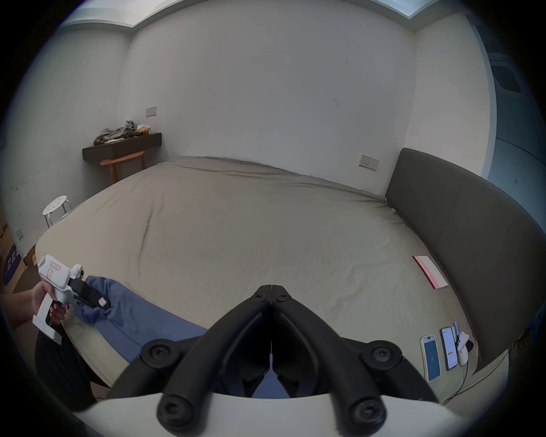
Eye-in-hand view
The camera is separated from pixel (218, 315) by 29.9 centimeters.
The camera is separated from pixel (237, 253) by 46.9 centimeters.
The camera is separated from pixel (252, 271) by 42.2 centimeters.
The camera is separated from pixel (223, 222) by 58.5 centimeters.
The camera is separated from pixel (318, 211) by 78.1 centimeters.
